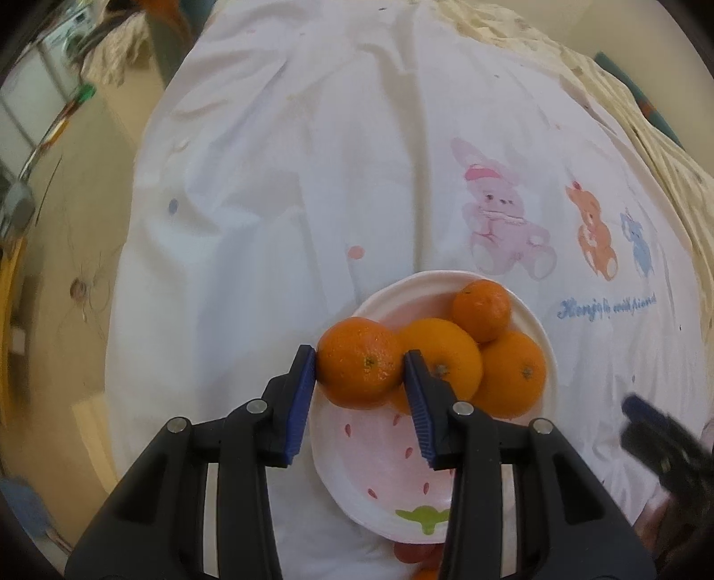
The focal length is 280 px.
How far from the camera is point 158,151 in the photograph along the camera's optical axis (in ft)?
0.605

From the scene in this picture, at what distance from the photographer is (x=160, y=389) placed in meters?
0.128

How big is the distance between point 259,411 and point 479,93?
436 millimetres

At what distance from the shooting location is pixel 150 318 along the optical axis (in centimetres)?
13.9

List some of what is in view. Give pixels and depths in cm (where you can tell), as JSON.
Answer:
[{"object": "pink strawberry-patterned plate", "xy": [371, 451], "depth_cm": 16.0}, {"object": "floor", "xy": [67, 268]}]

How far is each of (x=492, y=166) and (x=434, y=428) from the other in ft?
0.916

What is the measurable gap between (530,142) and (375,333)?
0.352 m

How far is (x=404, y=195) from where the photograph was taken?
0.214m

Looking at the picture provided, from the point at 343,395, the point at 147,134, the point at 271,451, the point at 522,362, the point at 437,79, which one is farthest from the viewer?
the point at 437,79

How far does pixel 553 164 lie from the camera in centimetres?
27.7

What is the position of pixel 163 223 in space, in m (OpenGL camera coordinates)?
(-0.136, 0.044, -0.153)

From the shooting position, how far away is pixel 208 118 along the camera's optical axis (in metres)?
0.187

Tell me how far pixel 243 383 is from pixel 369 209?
151 millimetres

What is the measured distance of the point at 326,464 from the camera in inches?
5.30

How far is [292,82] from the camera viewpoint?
0.236 meters

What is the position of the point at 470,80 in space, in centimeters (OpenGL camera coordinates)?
(16.6, 30.7, -30.0)

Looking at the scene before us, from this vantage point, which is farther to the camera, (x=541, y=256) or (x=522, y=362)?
(x=541, y=256)

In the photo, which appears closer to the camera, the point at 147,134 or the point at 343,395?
the point at 343,395
